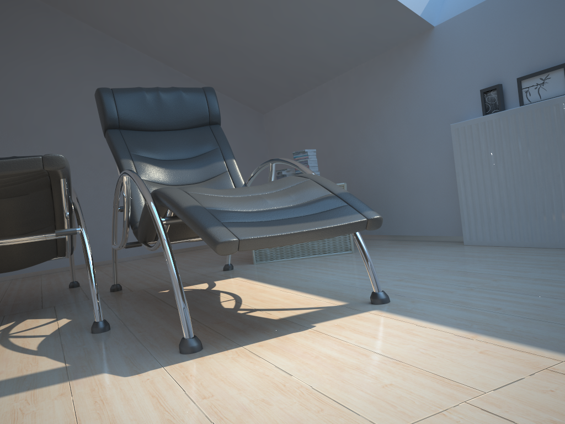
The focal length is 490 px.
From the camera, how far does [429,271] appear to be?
2.43 meters

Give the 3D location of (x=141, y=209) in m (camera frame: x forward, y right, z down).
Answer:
(2.52, -0.73, -0.01)

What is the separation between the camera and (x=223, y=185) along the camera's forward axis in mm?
2811

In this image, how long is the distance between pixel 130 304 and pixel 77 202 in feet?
1.96

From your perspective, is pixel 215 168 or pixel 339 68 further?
pixel 339 68

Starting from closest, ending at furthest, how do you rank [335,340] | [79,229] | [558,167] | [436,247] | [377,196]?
1. [335,340]
2. [79,229]
3. [558,167]
4. [436,247]
5. [377,196]

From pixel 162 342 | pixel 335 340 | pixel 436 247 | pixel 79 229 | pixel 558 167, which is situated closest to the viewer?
pixel 335 340

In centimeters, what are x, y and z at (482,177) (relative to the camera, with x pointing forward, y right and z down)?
(303, 124, -21)

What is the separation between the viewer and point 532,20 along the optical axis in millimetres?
2740

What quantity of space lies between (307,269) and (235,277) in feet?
1.48

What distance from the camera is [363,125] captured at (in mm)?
4233

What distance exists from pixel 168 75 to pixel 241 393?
4.87 metres

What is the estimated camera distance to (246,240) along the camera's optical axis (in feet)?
4.88

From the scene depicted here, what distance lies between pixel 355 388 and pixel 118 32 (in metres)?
4.91

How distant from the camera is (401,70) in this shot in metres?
3.73

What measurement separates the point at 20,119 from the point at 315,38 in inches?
118

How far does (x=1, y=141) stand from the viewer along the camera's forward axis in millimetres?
4724

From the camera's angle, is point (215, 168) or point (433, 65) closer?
point (215, 168)

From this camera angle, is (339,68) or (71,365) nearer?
(71,365)

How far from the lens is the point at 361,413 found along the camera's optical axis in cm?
98

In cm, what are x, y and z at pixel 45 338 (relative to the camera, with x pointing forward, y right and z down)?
(201, -97, 52)

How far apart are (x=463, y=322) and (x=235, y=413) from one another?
811 millimetres

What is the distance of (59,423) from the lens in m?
1.12
